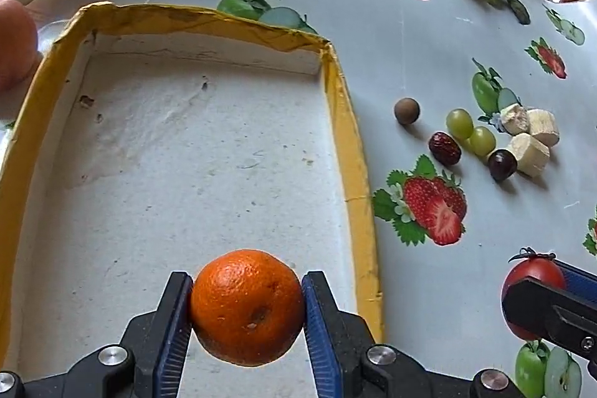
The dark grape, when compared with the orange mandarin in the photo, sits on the right.
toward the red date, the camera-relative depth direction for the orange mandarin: farther
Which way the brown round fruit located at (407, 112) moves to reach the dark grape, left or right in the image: right.
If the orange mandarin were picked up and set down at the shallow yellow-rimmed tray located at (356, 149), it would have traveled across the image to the right.
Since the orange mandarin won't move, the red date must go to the left in the image to meet it.
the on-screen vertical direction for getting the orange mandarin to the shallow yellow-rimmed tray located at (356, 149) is up
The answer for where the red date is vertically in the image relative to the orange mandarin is up.
